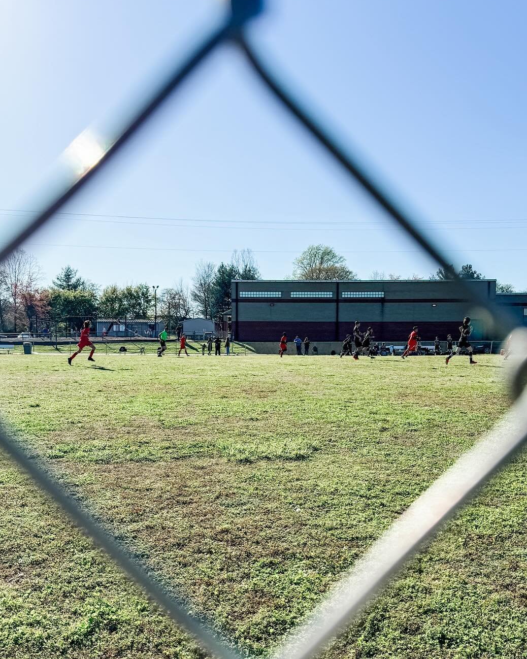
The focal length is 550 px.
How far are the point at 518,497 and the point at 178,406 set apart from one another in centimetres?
595

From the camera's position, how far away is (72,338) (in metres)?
47.0

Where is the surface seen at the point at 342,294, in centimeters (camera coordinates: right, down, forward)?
(737, -319, 5151)

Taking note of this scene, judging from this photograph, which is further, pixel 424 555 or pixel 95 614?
pixel 424 555

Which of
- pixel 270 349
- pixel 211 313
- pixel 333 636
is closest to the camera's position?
pixel 333 636

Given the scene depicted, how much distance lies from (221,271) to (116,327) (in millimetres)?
16338

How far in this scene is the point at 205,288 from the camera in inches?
2991

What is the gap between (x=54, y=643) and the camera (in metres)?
2.47

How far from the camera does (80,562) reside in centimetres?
332

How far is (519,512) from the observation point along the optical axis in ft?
13.9

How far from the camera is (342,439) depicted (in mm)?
6772

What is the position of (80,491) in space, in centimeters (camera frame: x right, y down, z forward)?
(-159, 141, 468)

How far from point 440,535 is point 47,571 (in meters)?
2.60

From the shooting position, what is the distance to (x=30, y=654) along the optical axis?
7.82 feet

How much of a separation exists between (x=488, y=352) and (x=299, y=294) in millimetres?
19884

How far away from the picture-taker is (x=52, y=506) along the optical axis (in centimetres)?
414

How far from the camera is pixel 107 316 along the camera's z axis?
63090 mm

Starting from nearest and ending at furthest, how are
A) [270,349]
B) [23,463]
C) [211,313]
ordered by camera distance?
[23,463] < [270,349] < [211,313]

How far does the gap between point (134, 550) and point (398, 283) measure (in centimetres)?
4787

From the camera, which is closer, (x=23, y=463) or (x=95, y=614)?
(x=23, y=463)

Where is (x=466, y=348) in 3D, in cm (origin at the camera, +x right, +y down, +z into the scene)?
(1180, 115, 3200)

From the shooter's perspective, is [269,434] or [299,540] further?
[269,434]

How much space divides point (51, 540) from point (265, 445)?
3153 millimetres
